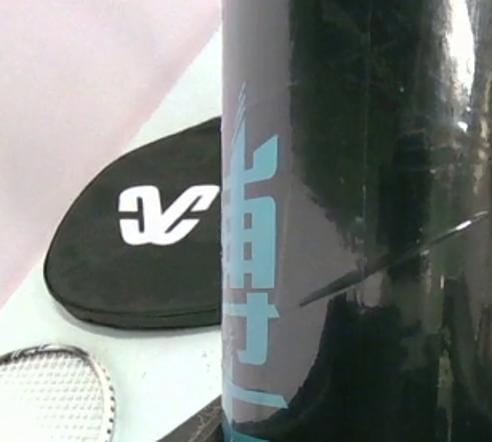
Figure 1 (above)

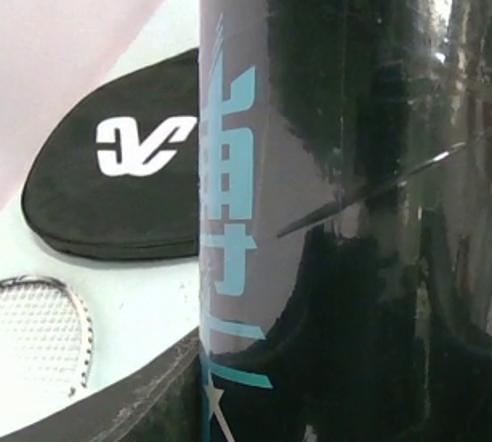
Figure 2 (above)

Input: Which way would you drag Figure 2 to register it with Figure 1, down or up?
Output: Down.
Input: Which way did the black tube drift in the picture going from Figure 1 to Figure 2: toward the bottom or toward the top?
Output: Toward the top.
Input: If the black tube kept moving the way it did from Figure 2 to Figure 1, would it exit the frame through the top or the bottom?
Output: The bottom.
